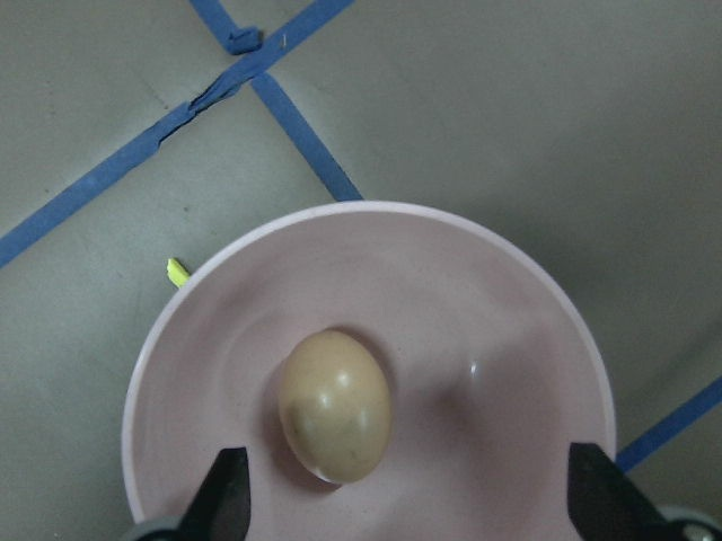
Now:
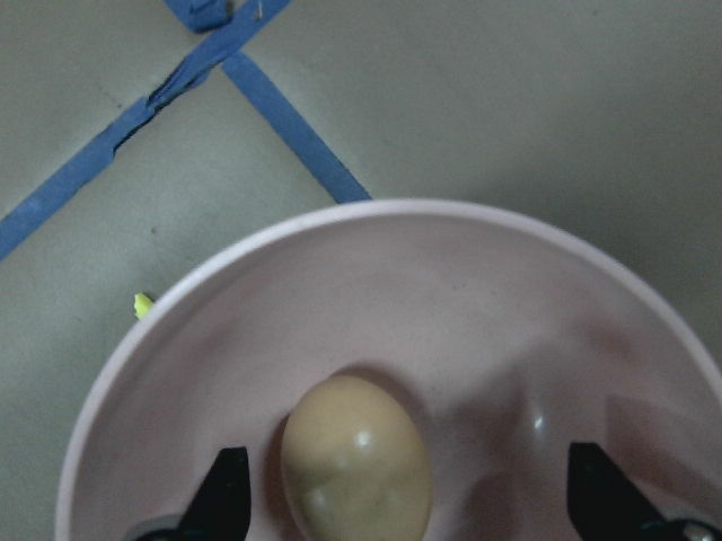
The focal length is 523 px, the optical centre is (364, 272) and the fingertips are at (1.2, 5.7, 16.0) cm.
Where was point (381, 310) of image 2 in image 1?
[363, 284]
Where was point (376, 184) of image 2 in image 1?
[365, 186]
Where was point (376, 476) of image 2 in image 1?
[350, 404]
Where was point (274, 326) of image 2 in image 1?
[280, 290]
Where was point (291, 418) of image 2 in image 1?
[288, 361]
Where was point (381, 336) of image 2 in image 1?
[361, 304]
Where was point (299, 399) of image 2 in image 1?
[294, 347]
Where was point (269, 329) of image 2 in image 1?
[276, 292]
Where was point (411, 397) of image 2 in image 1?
[381, 354]
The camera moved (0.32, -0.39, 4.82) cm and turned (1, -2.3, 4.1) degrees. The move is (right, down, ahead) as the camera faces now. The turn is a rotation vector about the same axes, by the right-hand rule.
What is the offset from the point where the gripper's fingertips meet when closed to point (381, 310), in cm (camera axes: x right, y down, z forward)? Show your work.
In image 1: (363, 284)
Lens distortion: small
Without the rotation = (363, 284) rotated by (-1, 2.3, -4.1) degrees = (385, 292)
Parallax in y = 292 − 310 = -18 px
Pixels from centre = 292 − 272 = 20 px
Depth = (focal length × move down − pixels from centre × move ahead) / parallax = (523 × (-0.39) − 20 × 4.82) / (-18) = (-203.97 − 96.4) / (-18) = -300.37 / (-18) = 16.7 cm
Right of the camera = (x − centre x) × depth / focal length = (381 − 364) × 16.7 / 523 = 0.5 cm
Down from the camera = (y − centre y) × depth / focal length = (310 − 272) × 16.7 / 523 = 1.2 cm
Offset = (right, down, depth) − fingertips = (0.5, 1.2, 16.7) − (1.2, 5.7, 16.0) = (-0.7, -4.5, 0.7) cm
Between the fingers? no
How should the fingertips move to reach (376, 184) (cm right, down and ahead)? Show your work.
In image 1: (365, 186)
Lens distortion: small, but the point shifts too little to triangulate reliably
Estimated depth ≈ 17.6 cm
Right of the camera = (x − centre x) × depth / focal length = (376 − 364) × 17.6 / 523 = 0.4 cm
Down from the camera = (y − centre y) × depth / focal length = (184 − 272) × 17.6 / 523 = -3.0 cm
Offset = (right, down, depth) − fingertips = (0.4, -3.0, 17.6) − (1.2, 5.7, 16.0) = (-0.8, -8.7, 1.6) cm
Between the fingers? no
